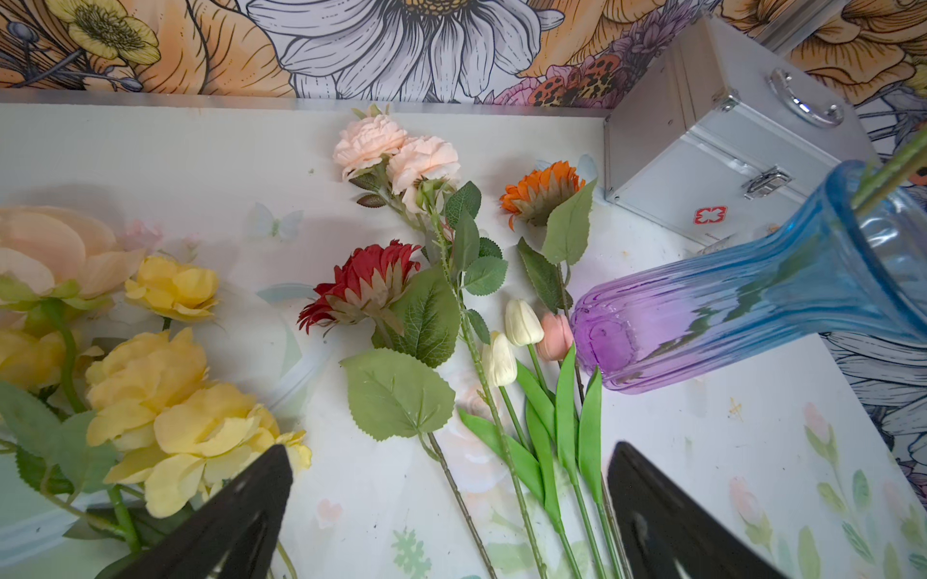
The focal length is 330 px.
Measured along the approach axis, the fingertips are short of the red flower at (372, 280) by 145 mm.
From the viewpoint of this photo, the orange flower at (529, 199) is 336 mm away.
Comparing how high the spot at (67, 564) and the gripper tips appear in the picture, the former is lower.
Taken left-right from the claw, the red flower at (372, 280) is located 58 mm to the left.
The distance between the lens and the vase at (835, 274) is 163 mm.
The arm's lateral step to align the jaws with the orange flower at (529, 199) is 78 mm to the right.
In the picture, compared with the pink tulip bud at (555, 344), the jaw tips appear lower.
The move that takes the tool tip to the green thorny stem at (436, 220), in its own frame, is 16 mm to the left, 1 mm up and 224 mm forward.
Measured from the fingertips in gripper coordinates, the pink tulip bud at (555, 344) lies 94 mm to the right, 98 mm down and 181 mm forward.
